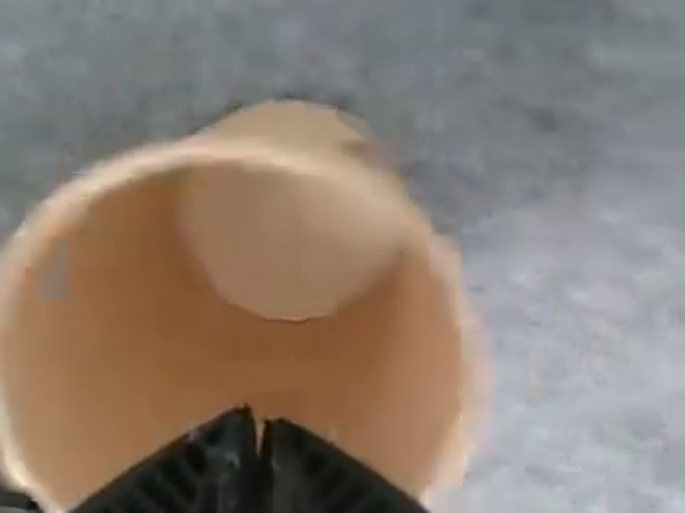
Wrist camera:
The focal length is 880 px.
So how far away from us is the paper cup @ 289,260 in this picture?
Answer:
~8.4 inches
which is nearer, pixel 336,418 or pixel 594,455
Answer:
Pixel 336,418
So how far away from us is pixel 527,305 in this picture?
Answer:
~8.6 inches
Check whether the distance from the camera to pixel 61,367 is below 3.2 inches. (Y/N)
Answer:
N
